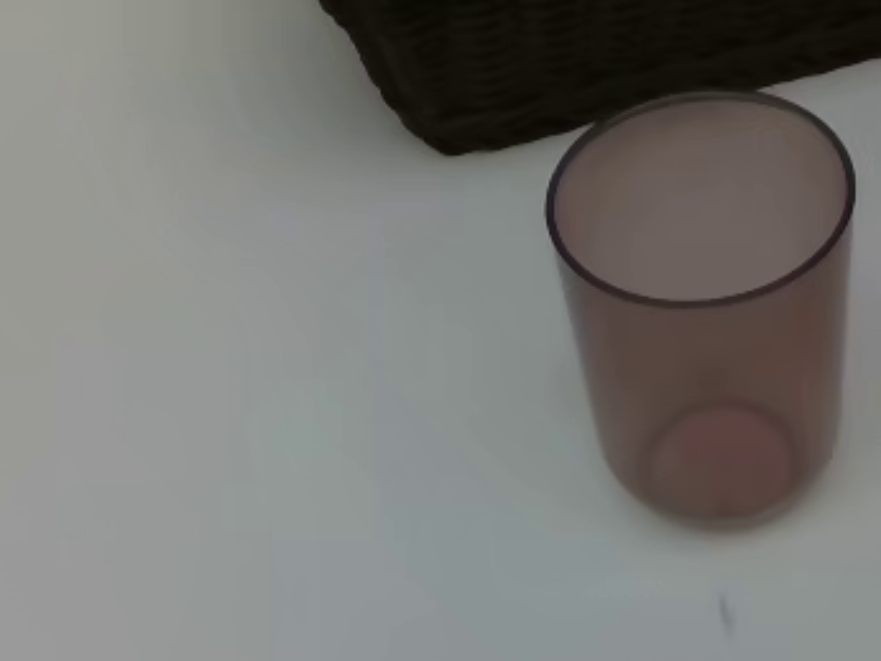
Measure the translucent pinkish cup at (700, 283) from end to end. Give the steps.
Real size ≈ 10.2 cm
Edge pixels: (700, 95), (700, 521)
Size in the image = 521 - 95 = 426 px
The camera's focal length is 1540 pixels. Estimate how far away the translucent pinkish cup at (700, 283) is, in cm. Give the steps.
Distance from the camera = focal length * real size / size in the image = 1540 * 10.2 / 426 = 36.9 cm
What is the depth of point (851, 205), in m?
0.330
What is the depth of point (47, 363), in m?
0.451
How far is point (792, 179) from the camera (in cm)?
35.9
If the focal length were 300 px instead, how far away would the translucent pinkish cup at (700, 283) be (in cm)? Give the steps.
Distance from the camera = focal length * real size / size in the image = 300 * 10.2 / 426 = 7.2 cm
